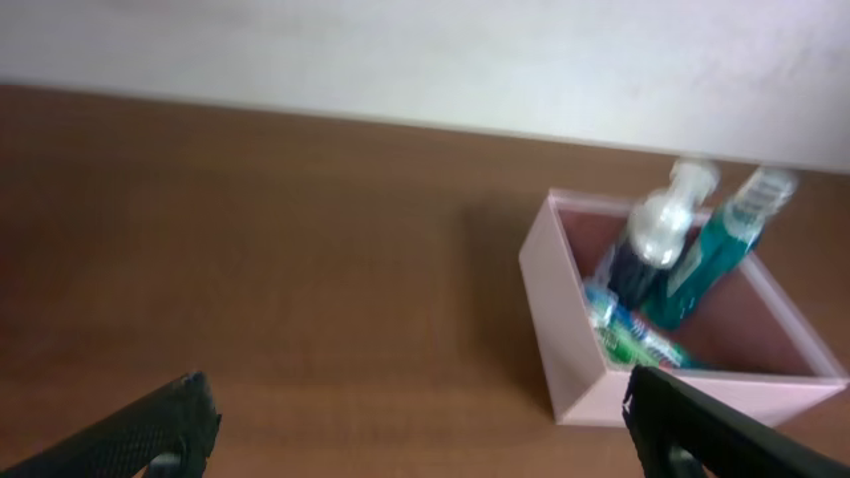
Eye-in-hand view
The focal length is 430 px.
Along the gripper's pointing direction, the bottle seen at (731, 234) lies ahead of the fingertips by 25.9 cm.
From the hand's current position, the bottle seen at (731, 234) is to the right.
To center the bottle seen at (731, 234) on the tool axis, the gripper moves 25.9 cm to the right and 8.3 cm down.
